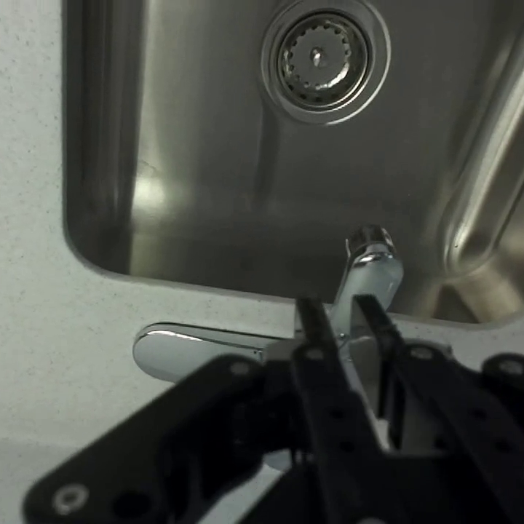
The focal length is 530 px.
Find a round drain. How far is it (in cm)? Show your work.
Pixel: (325, 44)
Edge pixels: (261, 62), (388, 62)
Apparent size = 388 - 261 = 127 px
Actual size ≈ 11.6 cm
Distance = focal length × actual size / apparent size = 530 × 11.6 / 127 = 48.4 cm
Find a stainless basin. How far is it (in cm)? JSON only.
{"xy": [280, 122], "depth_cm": 51.7}
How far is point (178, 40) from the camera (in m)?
0.476
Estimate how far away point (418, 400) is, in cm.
11.0
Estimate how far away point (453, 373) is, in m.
0.119
